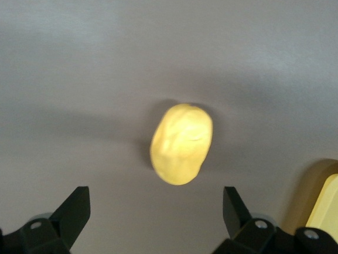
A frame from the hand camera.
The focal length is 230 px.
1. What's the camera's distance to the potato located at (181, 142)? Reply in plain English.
Relative to the camera, the potato located at (181, 142) sits at a depth of 228 millimeters.
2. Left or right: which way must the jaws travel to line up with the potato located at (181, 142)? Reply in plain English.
The potato located at (181, 142) is positioned to the gripper's right.
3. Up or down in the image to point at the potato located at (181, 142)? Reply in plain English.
In this camera frame, the fingers aim at the potato located at (181, 142) once they move up.
